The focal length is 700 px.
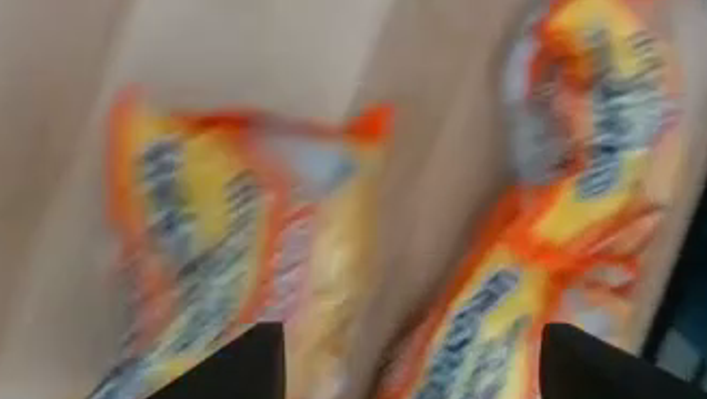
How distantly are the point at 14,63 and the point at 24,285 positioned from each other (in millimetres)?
68

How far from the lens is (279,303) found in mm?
206

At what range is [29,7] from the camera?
0.684 feet

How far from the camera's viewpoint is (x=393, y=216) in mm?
289

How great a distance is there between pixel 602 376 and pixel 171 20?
191 mm

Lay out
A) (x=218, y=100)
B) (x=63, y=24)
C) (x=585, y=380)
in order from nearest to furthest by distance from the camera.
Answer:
(x=585, y=380) < (x=63, y=24) < (x=218, y=100)

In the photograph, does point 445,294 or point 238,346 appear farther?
point 445,294

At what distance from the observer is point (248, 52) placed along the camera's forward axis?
24.7 centimetres

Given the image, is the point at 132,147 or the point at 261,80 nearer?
the point at 132,147

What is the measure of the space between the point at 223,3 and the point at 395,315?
0.472ft

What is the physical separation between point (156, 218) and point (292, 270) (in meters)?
0.044

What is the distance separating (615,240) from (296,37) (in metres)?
0.159

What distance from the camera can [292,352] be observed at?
0.704 ft

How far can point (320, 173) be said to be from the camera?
224mm

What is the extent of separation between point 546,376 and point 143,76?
17.3cm

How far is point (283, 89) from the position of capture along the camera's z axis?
256 mm

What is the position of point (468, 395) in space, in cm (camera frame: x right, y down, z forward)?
(4.8, 8.1, 28.5)

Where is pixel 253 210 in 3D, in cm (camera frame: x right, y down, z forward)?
(-2.9, 0.3, 19.8)

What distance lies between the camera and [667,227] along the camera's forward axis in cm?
39.0

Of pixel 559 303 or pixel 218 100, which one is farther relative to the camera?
pixel 559 303

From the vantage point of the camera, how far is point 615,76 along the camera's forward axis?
0.918 feet

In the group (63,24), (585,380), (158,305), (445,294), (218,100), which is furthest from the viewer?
(445,294)

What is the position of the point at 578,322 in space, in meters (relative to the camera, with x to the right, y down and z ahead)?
(0.102, 0.056, 0.314)
